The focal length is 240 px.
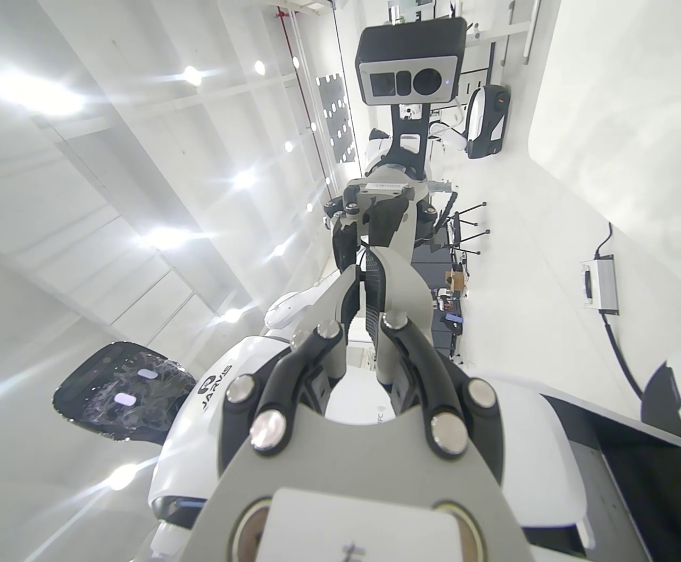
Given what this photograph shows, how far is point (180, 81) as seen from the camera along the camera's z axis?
403.3 cm

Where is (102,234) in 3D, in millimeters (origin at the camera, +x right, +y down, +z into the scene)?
(-3678, -397, 3381)

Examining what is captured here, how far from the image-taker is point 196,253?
14.442ft

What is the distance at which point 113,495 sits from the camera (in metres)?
3.225

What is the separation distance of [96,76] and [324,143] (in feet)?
15.731

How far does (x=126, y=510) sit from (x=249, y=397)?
19.194 ft

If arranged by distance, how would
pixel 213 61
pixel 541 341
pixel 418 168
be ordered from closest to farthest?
pixel 418 168
pixel 541 341
pixel 213 61

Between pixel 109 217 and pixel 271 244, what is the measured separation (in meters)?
2.728

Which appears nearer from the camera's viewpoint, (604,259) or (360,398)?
(360,398)

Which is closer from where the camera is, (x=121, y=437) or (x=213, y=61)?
(x=121, y=437)

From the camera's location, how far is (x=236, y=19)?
15.694 ft

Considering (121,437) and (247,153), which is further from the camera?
(247,153)

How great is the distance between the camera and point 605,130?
315mm

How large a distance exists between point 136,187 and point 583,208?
5.331 metres

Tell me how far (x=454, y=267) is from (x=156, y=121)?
18.639 ft

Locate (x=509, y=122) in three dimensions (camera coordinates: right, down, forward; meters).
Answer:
(1.520, -1.429, 2.417)

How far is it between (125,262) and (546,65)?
5.051 metres

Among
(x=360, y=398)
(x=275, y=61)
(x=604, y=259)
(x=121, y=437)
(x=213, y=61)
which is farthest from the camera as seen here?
(x=275, y=61)

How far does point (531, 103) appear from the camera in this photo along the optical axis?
77.07 inches

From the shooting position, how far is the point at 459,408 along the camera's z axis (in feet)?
0.210

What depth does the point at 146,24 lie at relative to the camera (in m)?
3.600

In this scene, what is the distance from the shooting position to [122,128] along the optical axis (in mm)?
3450

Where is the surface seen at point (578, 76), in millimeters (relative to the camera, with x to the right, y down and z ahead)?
(334, -286, 364)
